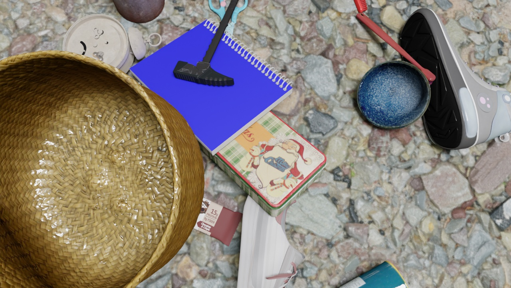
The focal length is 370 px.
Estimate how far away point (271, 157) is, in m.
0.533
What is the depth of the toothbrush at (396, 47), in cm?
64.2
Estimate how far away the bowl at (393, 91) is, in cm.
62.4
